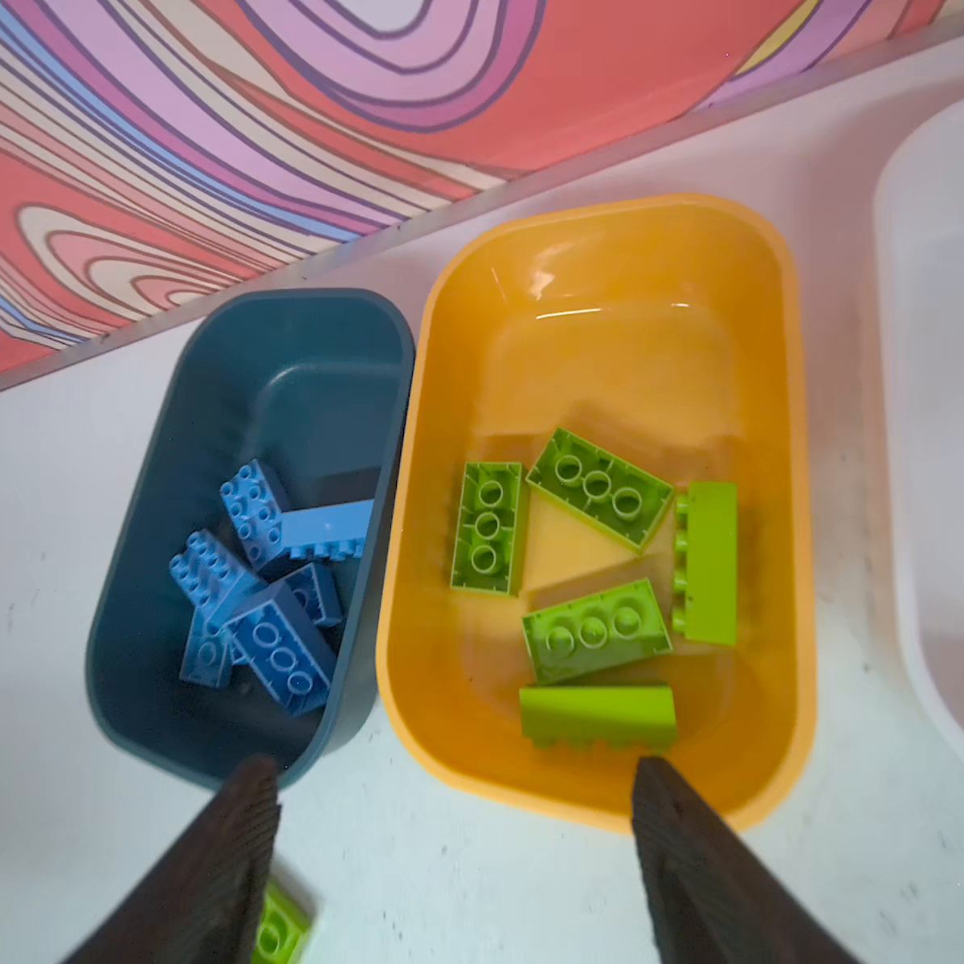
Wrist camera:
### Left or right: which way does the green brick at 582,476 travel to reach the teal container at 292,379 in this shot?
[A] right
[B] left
[B]

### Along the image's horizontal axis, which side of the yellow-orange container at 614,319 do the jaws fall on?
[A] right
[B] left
[B]

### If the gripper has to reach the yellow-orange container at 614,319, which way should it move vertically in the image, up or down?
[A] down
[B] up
[B]

